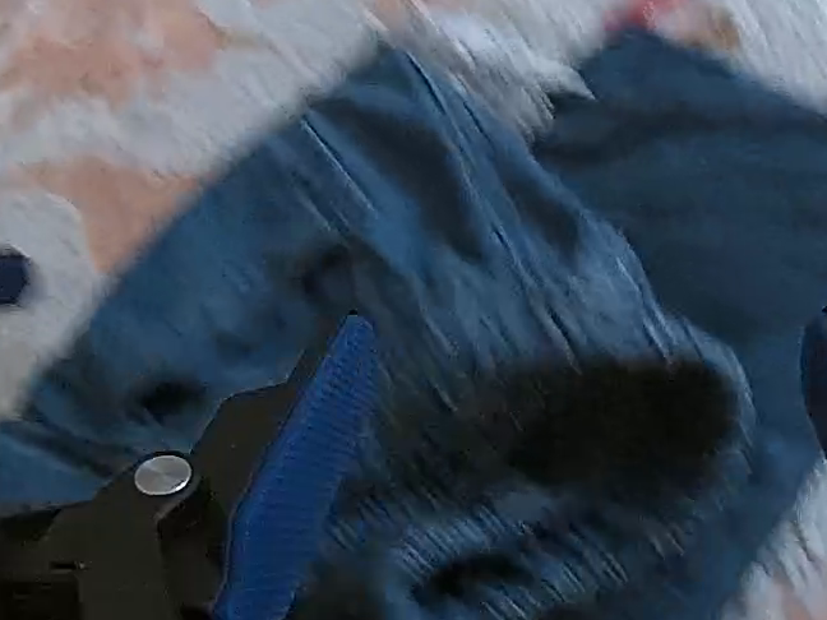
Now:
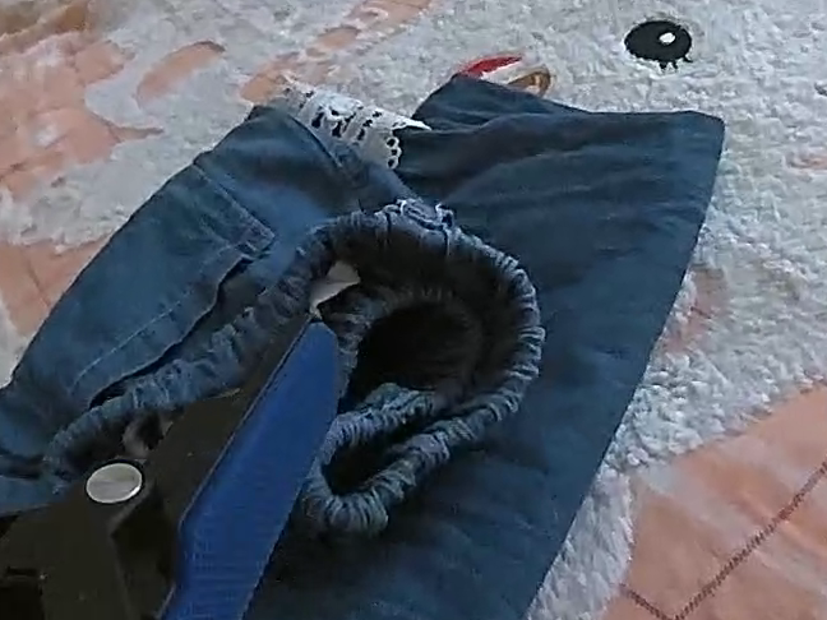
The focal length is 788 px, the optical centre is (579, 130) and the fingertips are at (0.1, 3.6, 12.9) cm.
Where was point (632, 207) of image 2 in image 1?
out of view
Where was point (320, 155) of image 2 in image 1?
[440, 120]
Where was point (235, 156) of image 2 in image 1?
[345, 105]
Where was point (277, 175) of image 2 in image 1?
[390, 137]
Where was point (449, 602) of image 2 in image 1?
out of view
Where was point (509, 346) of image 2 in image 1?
[665, 431]
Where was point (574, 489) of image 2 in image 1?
[714, 598]
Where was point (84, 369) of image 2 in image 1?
[145, 355]
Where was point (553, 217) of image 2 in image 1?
[729, 231]
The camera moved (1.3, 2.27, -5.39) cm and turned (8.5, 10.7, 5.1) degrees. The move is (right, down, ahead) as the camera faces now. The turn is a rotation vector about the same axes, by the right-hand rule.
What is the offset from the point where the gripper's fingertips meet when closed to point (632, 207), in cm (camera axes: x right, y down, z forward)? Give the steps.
Match in image 1: out of view, so can't triangulate
Depth by eye ≈ 22.4 cm
Right of the camera = (x - centre x) * depth / focal length = (632 - 579) * 22.4 / 788 = 1.5 cm
Down from the camera = (y - centre y) * depth / focal length = (207 - 130) * 22.4 / 788 = 2.2 cm
From the fingertips = (right, down, depth) - fingertips = (1.5, 2.2, 22.4) - (0.1, 3.6, 12.9) = (1.4, -1.4, 9.5) cm
Between the fingers? no
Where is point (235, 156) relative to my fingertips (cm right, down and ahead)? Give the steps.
Match in image 1: (345, 105)
Lens distortion: large, but it has little effect on this depth
With the camera's turn undone = (345, 105) rotated by (-8.5, -10.7, -5.1) degrees = (174, 255)
Shift in y = 255 - 156 = 99 px
Pixels from centre = 255 - 130 = 125 px
Depth = (focal length * move down - pixels from centre * move ahead) / shift = (788 * 2.27 - 125 * (-5.39)) / 99 = (1788.76 - (-673.75)) / 99 = 2462.51 / 99 = 24.9 cm
Right of the camera ≈ -11.6 cm
Down from the camera ≈ 0.9 cm
From the fingertips = (right, down, depth) - fingertips = (-11.6, 0.9, 24.9) - (0.1, 3.6, 12.9) = (-11.7, -2.7, 12.0) cm
Between the fingers? no
